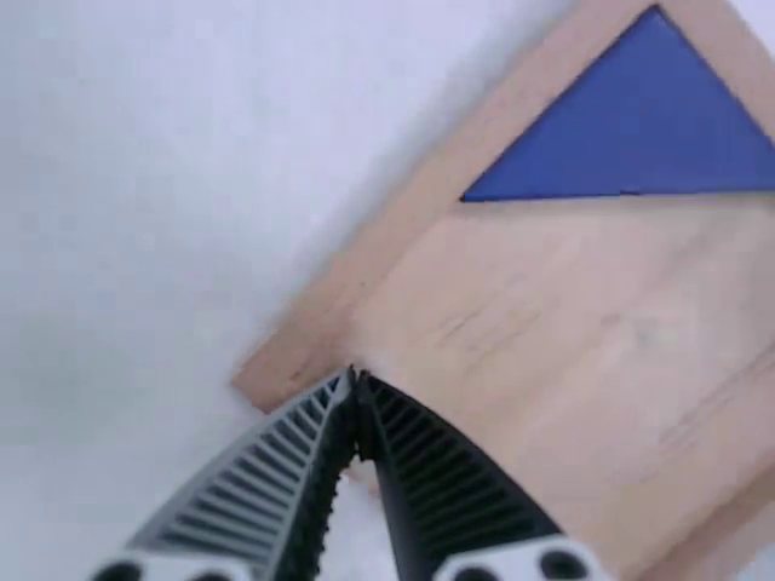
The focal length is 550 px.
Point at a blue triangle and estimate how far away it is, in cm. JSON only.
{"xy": [642, 127], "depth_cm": 10.6}
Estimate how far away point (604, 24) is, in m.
0.099
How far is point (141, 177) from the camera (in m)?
0.103
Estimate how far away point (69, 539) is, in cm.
13.2
